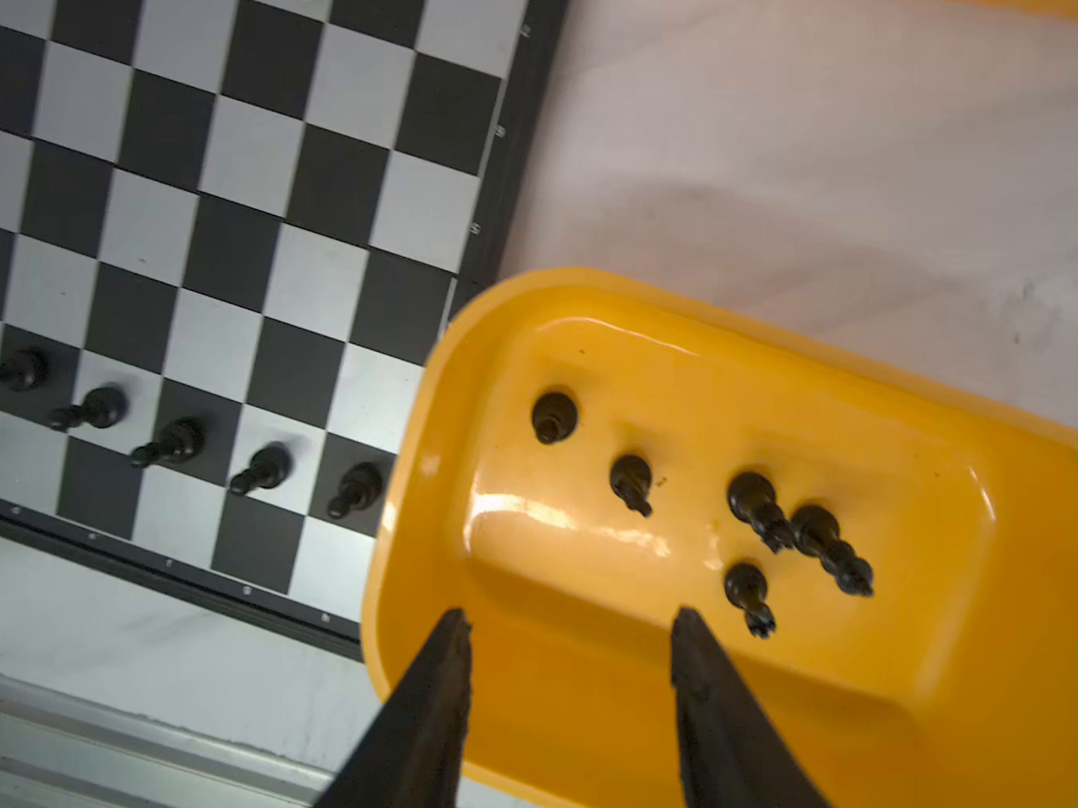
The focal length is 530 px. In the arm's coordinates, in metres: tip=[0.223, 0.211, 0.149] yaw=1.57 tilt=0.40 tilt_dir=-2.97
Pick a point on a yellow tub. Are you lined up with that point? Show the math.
Yellow tub: pixel (962, 700)
Where the gripper would land: (583, 436)
Error right in the picture: about 0.155 m
Error up in the picture: about -0.098 m
Picture right, in the arm's axes = (cos(yaw), sin(yaw)) = (cos(1.57), sin(1.57)) = (0.001, 1.000)
Picture up, in the arm's axes = (-sin(yaw), cos(yaw)) = (-1.000, 0.001)
Move = error right * picture right + error up * picture up = 0.155 * (0.001, 1.000) + (-0.098) * (-1.000, 0.001) = (0.098, 0.155) m
New position = tip + move = (0.223, 0.211) + (0.098, 0.155) = (0.321, 0.366) m
Distance to move = sqrt(0.098^2 + 0.155^2) = 0.183 m
Lined up (within 0.02 m)? 0.183 >= 0.02, so no
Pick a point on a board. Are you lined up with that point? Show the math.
Board: pixel (182, 179)
Where the gripper would land: (583, 436)
Error right in the picture: about -0.158 m
Error up in the picture: about 0.100 m
Picture right, in the arm's axes = (cos(yaw), sin(yaw)) = (cos(1.57), sin(1.57)) = (0.001, 1.000)
Picture up, in the arm's axes = (-sin(yaw), cos(yaw)) = (-1.000, 0.001)
Move = error right * picture right + error up * picture up = -0.158 * (0.001, 1.000) + 0.100 * (-1.000, 0.001) = (-0.100, -0.158) m
New position = tip + move = (0.223, 0.211) + (-0.100, -0.158) = (0.123, 0.053) m
Distance to move = sqrt((-0.100)^2 + (-0.158)^2) = 0.187 m
Lined up (within 0.02 m)? 0.187 >= 0.02, so no
